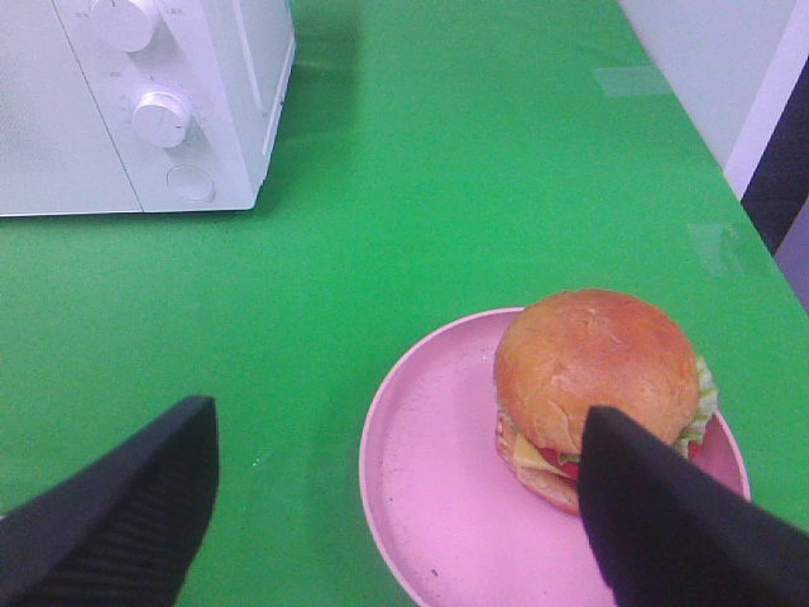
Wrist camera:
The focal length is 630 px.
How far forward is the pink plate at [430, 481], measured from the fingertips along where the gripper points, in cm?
19.9 cm.
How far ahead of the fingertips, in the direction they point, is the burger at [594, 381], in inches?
6.4 in.
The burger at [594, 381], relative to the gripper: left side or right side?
Right.
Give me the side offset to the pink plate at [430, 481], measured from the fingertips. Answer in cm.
1.9 cm right.
